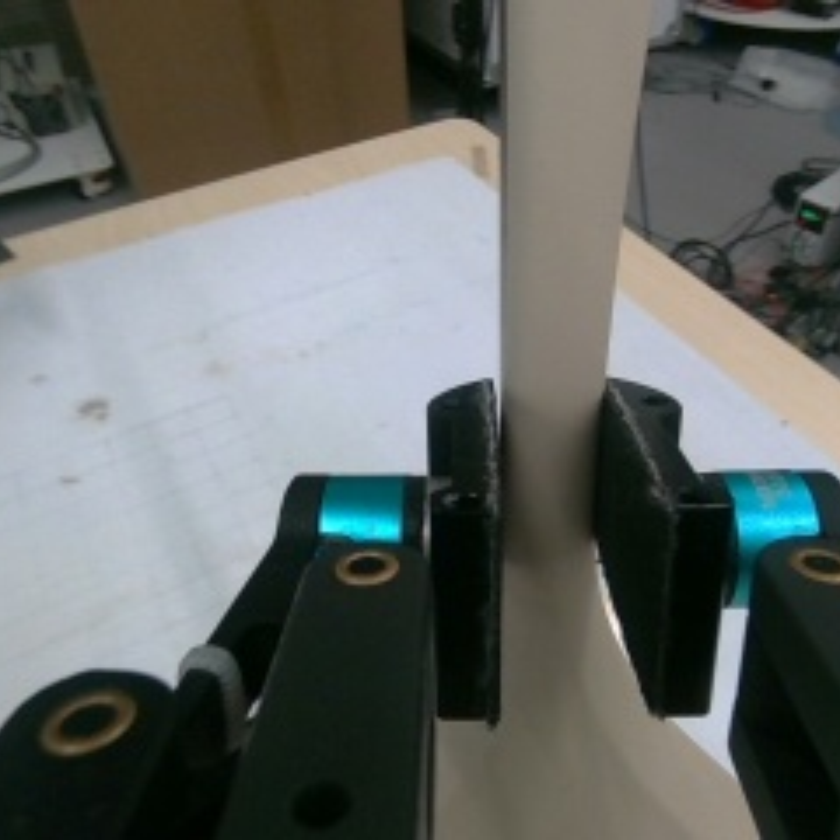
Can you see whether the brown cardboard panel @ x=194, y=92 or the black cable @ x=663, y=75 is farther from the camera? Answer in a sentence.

For the brown cardboard panel @ x=194, y=92 versus the black cable @ x=663, y=75, the deeper object is the black cable.

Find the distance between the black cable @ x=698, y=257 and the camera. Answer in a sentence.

In camera coordinates, the black cable @ x=698, y=257 has a depth of 169.3 cm.

